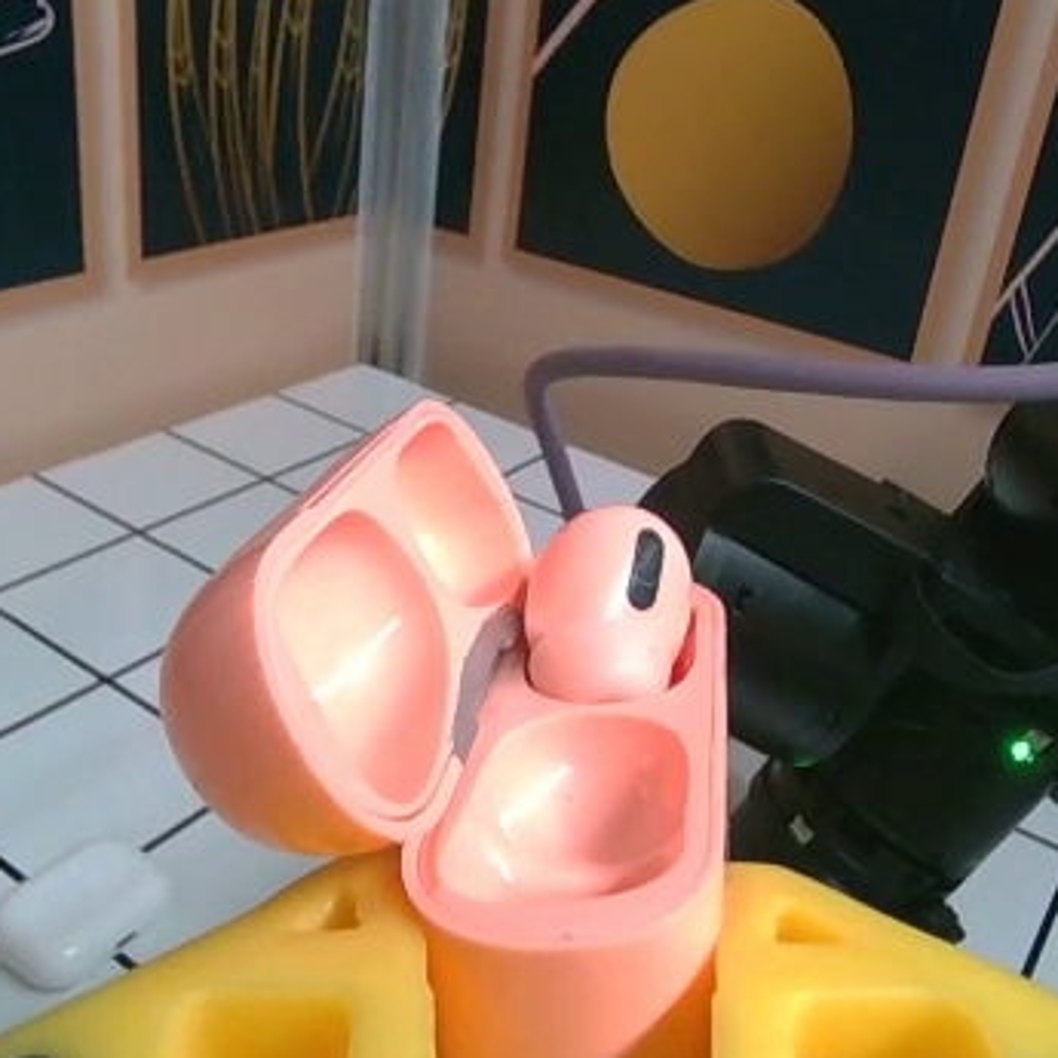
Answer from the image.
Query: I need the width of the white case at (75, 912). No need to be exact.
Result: 4cm
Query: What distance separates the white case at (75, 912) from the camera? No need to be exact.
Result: 42cm
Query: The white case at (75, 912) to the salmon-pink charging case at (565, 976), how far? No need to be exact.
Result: 41cm
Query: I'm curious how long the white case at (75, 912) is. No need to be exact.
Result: 6cm
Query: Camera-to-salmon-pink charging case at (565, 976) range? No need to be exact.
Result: 7cm
